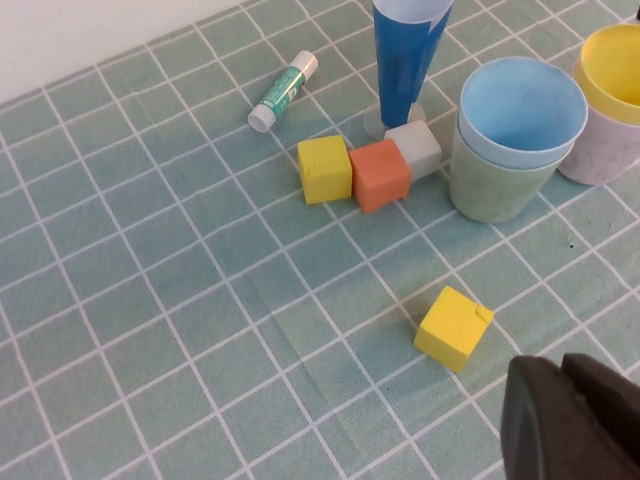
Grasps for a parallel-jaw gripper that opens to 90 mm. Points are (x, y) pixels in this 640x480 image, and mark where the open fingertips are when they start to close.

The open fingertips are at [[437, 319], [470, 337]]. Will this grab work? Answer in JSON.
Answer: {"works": false, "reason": "too_narrow"}

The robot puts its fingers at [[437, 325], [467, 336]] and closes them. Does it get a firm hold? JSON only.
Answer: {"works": false, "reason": "too_narrow"}

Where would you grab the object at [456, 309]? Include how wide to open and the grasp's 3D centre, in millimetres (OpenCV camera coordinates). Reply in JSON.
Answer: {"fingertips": [[412, 312], [488, 359]], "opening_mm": 57, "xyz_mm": [85, 60, 405]}

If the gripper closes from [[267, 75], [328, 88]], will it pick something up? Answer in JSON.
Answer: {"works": true}

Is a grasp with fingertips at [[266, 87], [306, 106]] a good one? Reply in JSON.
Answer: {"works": true}

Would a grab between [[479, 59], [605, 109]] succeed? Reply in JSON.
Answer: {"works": false, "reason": "slips"}

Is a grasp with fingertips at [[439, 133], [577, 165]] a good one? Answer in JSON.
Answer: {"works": true}

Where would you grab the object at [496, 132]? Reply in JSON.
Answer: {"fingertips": [[445, 108], [582, 153]]}

